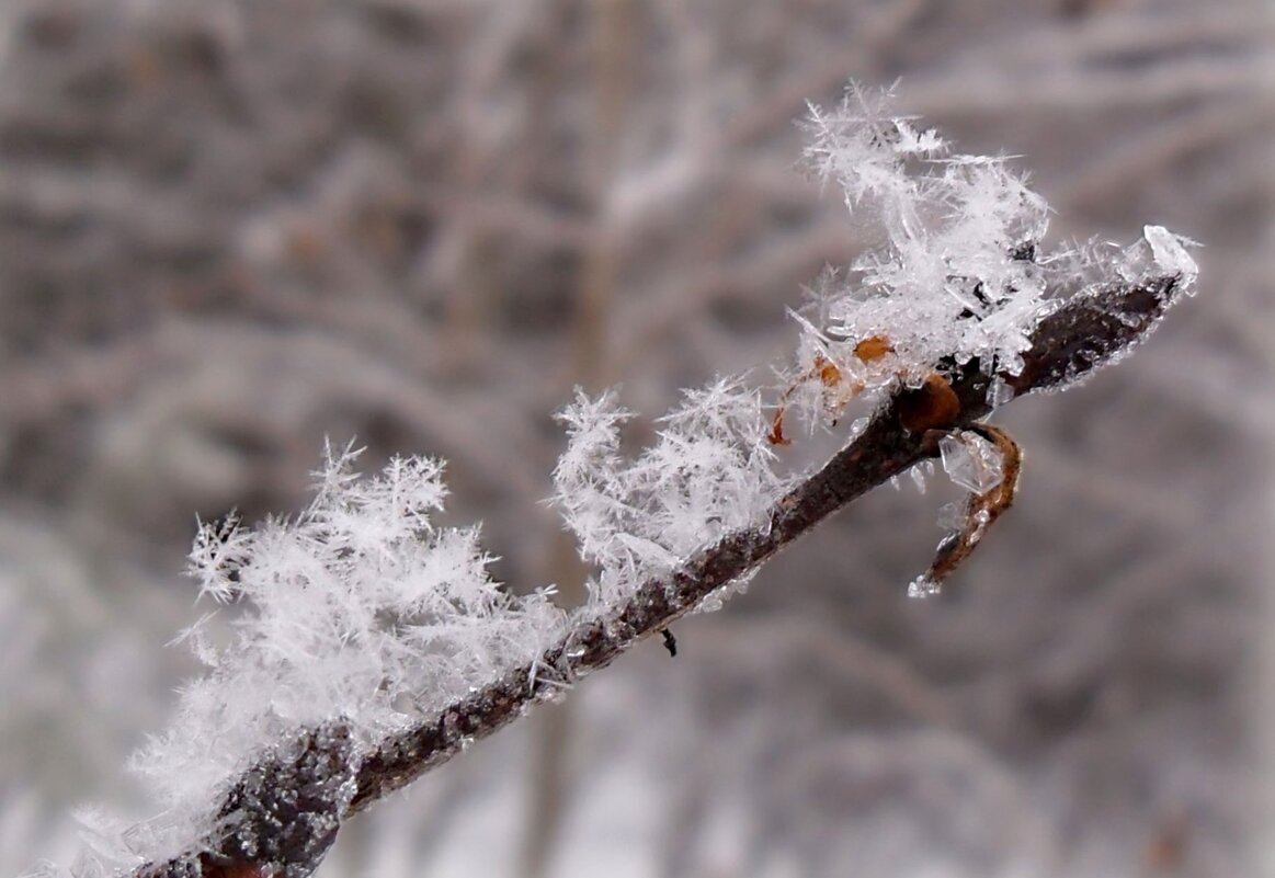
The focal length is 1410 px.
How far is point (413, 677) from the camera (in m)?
0.08
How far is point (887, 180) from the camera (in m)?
0.08
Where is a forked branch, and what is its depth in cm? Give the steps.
Pixel: (883, 449)
Endpoints: (140, 870), (1181, 282)
Apparent size = √((1181 − 140)² + (870 − 282)²) = 1196 px
Real size ≈ 6.4 cm
Depth = focal length × real size ÷ apparent size = 1410 × 6.4 ÷ 1196 = 7.5 cm
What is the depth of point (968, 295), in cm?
7.7
